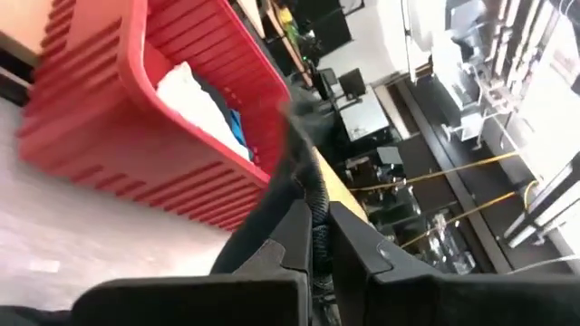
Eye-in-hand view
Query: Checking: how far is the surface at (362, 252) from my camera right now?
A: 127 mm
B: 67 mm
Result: B
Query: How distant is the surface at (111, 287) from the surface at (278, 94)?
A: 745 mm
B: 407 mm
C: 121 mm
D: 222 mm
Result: A
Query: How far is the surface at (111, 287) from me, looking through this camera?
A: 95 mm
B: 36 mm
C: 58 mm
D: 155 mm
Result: B
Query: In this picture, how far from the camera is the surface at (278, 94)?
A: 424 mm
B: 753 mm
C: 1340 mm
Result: B
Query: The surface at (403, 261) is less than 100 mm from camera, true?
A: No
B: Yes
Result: B
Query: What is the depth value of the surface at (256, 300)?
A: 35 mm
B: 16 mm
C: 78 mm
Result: A
